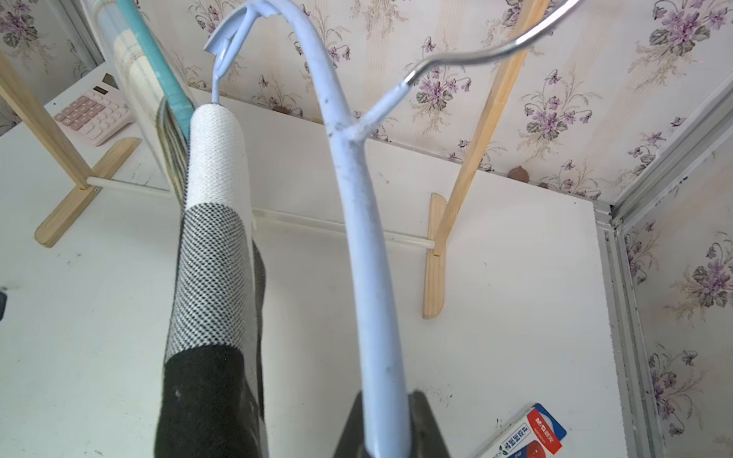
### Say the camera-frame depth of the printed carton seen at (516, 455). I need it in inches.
16.2

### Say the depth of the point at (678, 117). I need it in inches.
21.0

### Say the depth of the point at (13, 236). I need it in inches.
21.3

